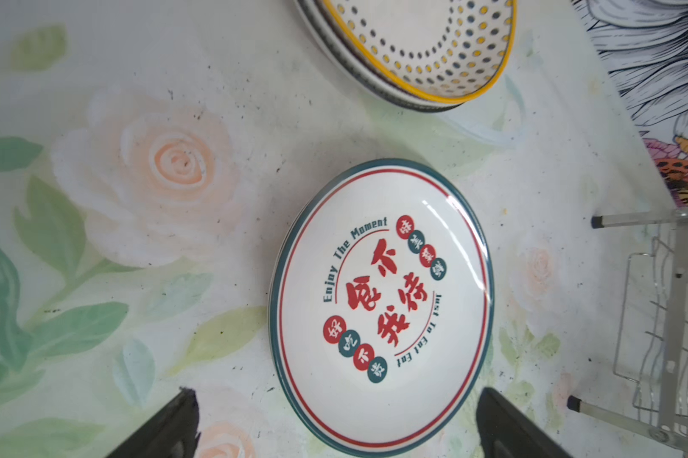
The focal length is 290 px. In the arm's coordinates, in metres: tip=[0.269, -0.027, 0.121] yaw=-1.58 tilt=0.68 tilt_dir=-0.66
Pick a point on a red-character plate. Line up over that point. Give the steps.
Red-character plate: pixel (378, 307)
Spot straight below the gripper: (276, 346)
Gap right in the picture ≈ 0.083 m
Gap up in the picture ≈ 0.013 m
Picture right, in the arm's axes = (cos(yaw), sin(yaw)) = (cos(-1.58), sin(-1.58)) = (-0.009, -1.000)
Picture up, in the arm's axes = (-sin(yaw), cos(yaw)) = (1.000, -0.009)
Move = gap right * picture right + gap up * picture up = 0.083 * (-0.009, -1.000) + 0.013 * (1.000, -0.009) = (0.012, -0.083) m
New position = tip + move = (0.269, -0.027) + (0.012, -0.083) = (0.281, -0.110) m
Length of the move = sqrt(0.012^2 + (-0.083)^2) = 0.084 m
Already lined up (within 0.02 m)? 0.084 >= 0.02, so no
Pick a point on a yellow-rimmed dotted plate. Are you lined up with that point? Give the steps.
Yellow-rimmed dotted plate: pixel (427, 47)
Spot straight below the gripper: (276, 346)
Gap right in the picture ≈ 0.116 m
Gap up in the picture ≈ 0.202 m
Picture right, in the arm's axes = (cos(yaw), sin(yaw)) = (cos(-1.58), sin(-1.58)) = (-0.009, -1.000)
Picture up, in the arm's axes = (-sin(yaw), cos(yaw)) = (1.000, -0.009)
Move = gap right * picture right + gap up * picture up = 0.116 * (-0.009, -1.000) + 0.202 * (1.000, -0.009) = (0.201, -0.118) m
New position = tip + move = (0.269, -0.027) + (0.201, -0.118) = (0.470, -0.145) m
Length of the move = sqrt(0.201^2 + (-0.118)^2) = 0.233 m
Lined up (within 0.02 m)? 0.233 >= 0.02, so no
